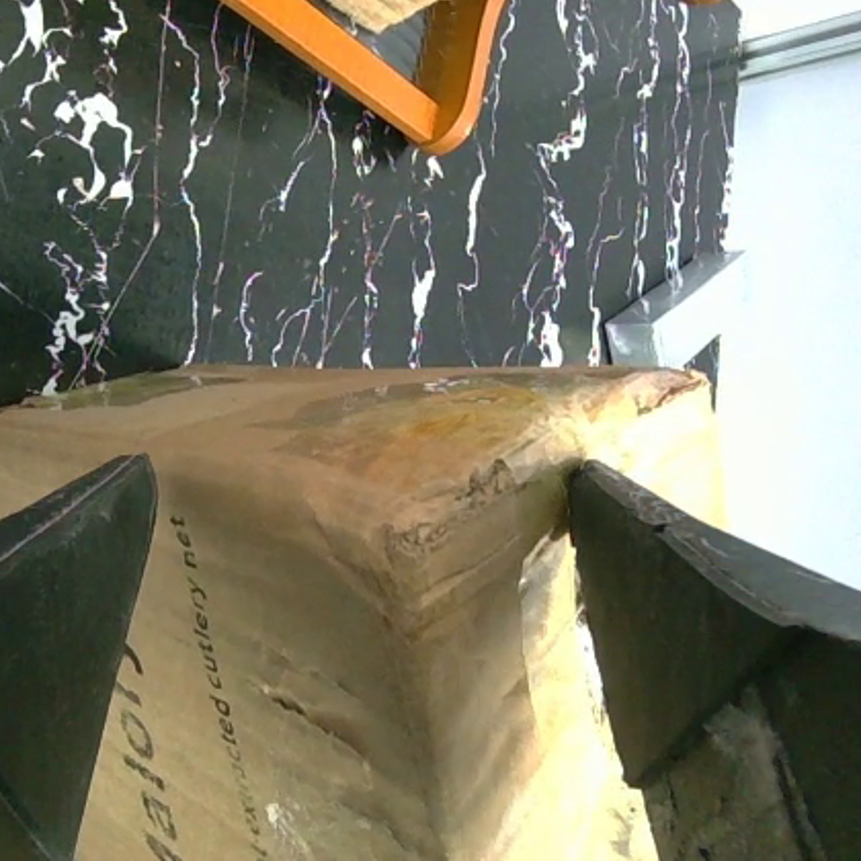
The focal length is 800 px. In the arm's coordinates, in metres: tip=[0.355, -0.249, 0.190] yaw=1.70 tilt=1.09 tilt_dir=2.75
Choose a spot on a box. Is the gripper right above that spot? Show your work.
Box: at (355, 677)
Going straight down, the gripper lands at: (355, 480)
Error right in the picture ~ -0.021 m
Error up in the picture ~ -0.027 m
Picture right, in the arm's axes = (cos(yaw), sin(yaw)) = (cos(1.70), sin(1.70)) = (-0.129, 0.992)
Picture up, in the arm's axes = (-sin(yaw), cos(yaw)) = (-0.992, -0.129)
Move = error right * picture right + error up * picture up = -0.021 * (-0.129, 0.992) + (-0.027) * (-0.992, -0.129) = (0.029, -0.017) m
New position = tip + move = (0.355, -0.249) + (0.029, -0.017) = (0.384, -0.266) m
Length of the move = sqrt(0.029**2 + (-0.017)**2) = 0.034 m
Lined up (within 0.02 m)? 0.034 >= 0.02, so no
